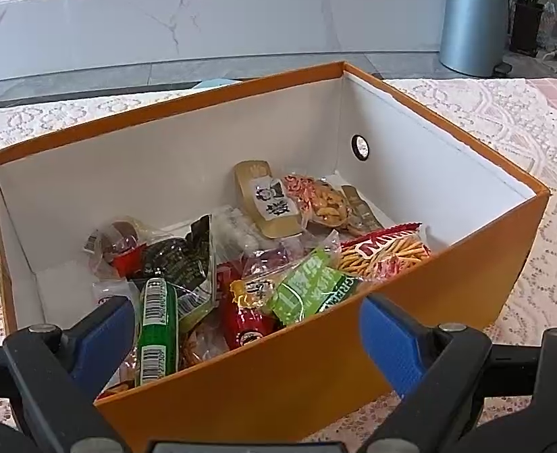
The camera is separated from the point at x=472, y=259 by 25.3cm.
The camera is separated from the point at x=210, y=410 by 20.5cm.
The camera is separated from the point at x=28, y=83 by 162.6cm.
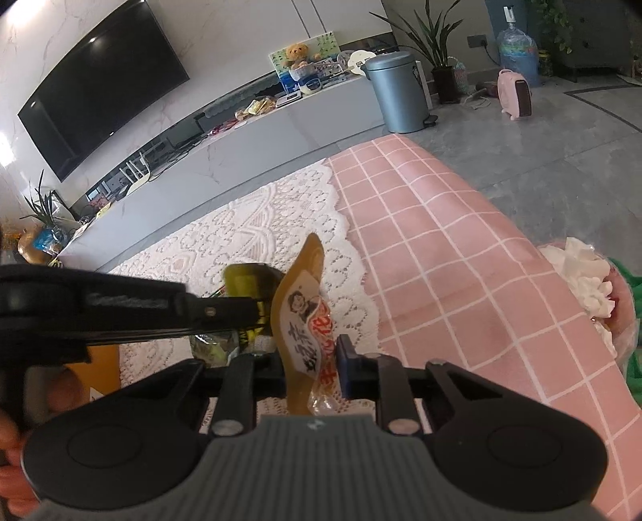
The camera is separated from the point at x=297, y=234 by 34.5cm.
The camera is separated from the point at x=149, y=183 by 151.5cm.
The camera is separated from the point at x=523, y=289 by 18.5cm.
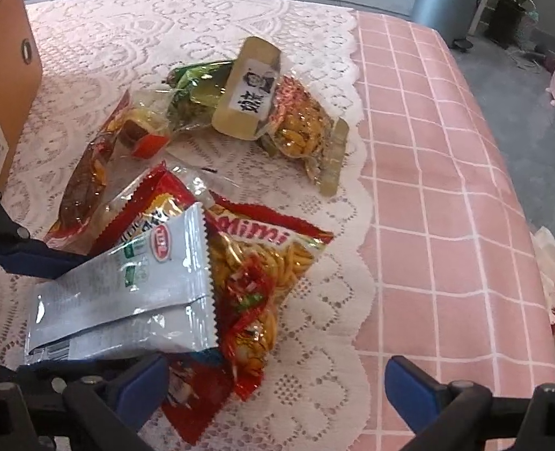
The camera is separated from the point at x=264, y=107 by 26.8cm.
The camera is separated from the point at x=494, y=273 by 25.9cm.
The camera is separated from the point at x=460, y=153 by 34.0cm.
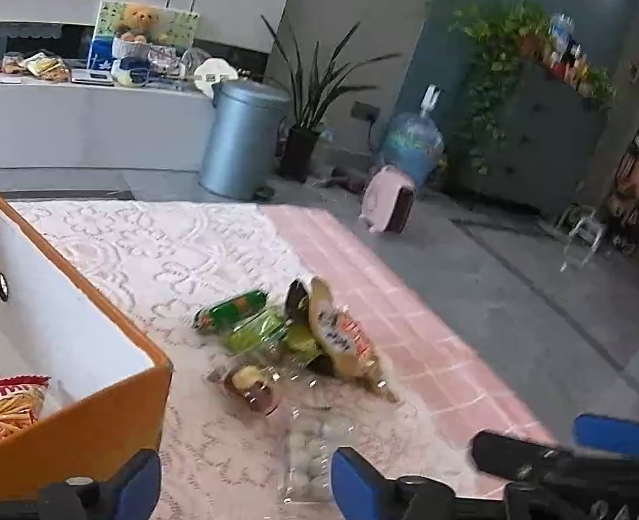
The camera is separated from the point at x=479, y=191 by 282.6cm.
The camera is separated from the point at x=389, y=15 by 224.1cm.
The camera is separated from the point at x=463, y=209 by 276.2cm.
